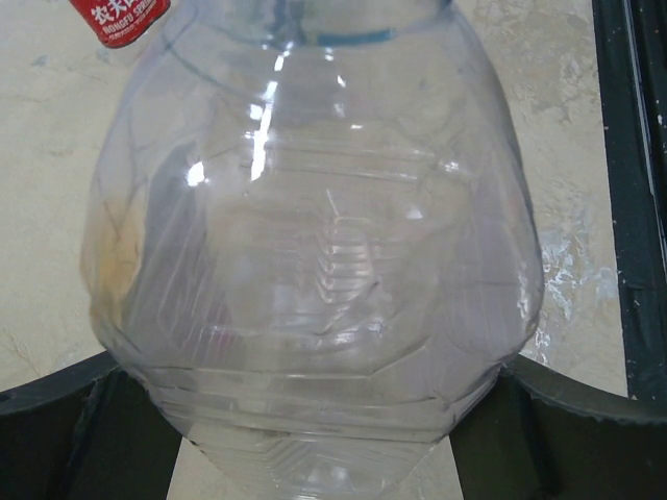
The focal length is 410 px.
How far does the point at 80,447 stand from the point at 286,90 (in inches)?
11.93

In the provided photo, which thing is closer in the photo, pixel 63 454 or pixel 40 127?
pixel 63 454

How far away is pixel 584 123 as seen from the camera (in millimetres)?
295

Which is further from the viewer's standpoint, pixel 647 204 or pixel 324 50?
pixel 324 50

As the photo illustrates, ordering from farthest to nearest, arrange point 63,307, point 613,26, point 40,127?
point 40,127 > point 613,26 > point 63,307

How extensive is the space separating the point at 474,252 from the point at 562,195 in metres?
0.076

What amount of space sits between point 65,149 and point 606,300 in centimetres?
43.6

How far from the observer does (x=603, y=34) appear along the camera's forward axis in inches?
12.96

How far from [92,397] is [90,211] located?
0.290m

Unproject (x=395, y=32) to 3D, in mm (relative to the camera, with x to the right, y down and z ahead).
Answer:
(49, -194, 354)

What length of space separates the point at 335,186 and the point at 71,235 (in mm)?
212

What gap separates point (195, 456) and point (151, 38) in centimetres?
35.7

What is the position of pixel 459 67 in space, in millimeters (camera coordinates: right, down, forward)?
(98, -153, 332)

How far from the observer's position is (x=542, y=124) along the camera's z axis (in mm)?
299

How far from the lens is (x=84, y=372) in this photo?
0.085 m

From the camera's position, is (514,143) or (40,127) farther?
(40,127)

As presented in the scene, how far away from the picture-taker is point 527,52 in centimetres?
33.0

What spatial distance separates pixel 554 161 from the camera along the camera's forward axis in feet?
0.935

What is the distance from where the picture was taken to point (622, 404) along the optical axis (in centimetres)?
6.6

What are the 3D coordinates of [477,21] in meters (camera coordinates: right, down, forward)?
(0.120, -0.203, 0.352)

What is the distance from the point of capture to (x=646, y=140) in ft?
0.928

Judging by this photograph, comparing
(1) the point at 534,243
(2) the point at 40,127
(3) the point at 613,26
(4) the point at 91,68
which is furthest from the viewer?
(4) the point at 91,68

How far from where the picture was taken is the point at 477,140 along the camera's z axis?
0.981 feet
